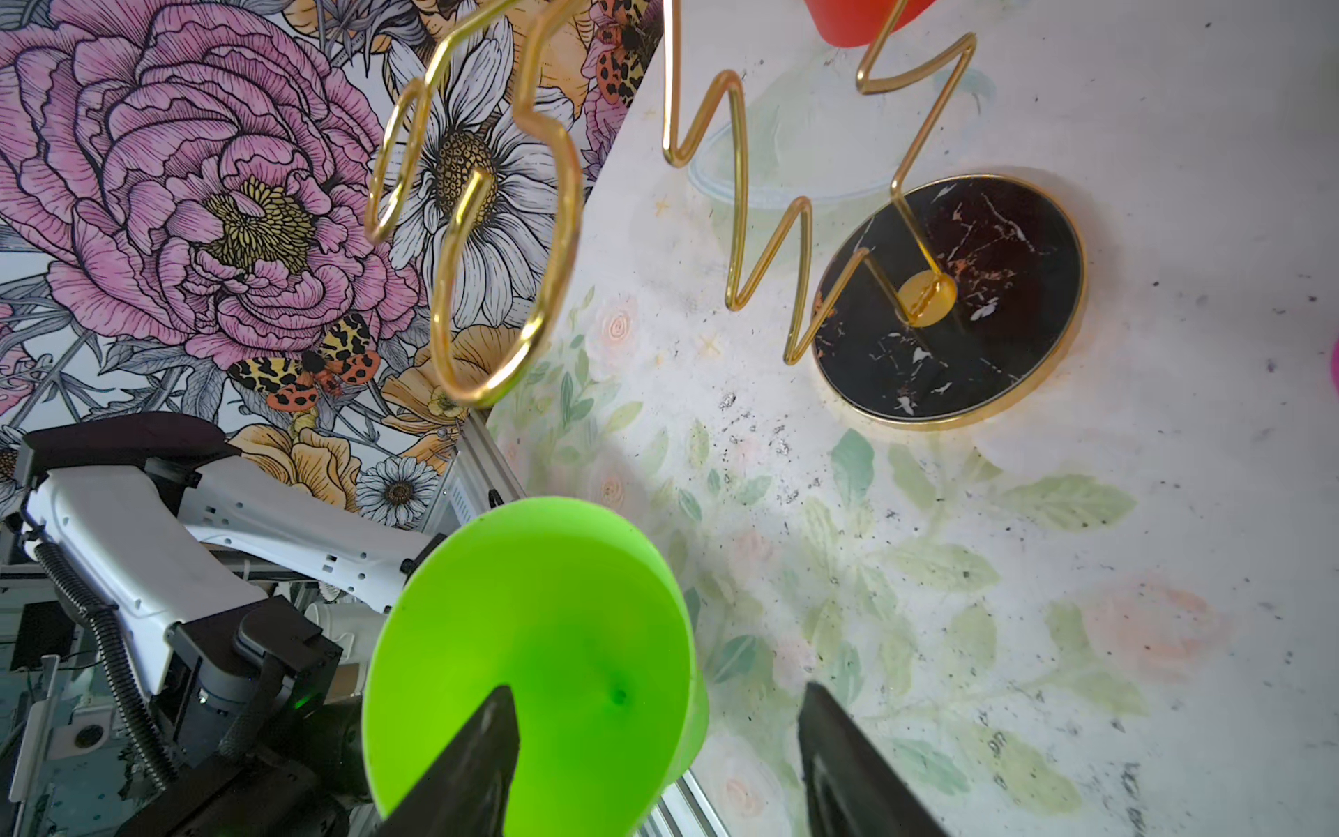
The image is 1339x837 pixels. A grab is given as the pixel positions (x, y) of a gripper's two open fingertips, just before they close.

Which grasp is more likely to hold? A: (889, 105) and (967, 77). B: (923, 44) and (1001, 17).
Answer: A

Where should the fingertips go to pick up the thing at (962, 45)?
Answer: [[886, 140], [964, 82]]

